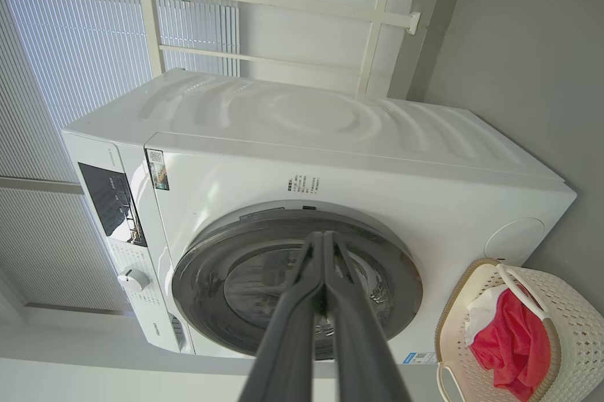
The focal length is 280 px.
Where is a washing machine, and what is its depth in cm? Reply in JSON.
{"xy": [229, 164], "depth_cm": 43.3}
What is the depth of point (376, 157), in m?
0.480
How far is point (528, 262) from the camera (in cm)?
58.8
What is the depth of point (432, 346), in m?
0.733
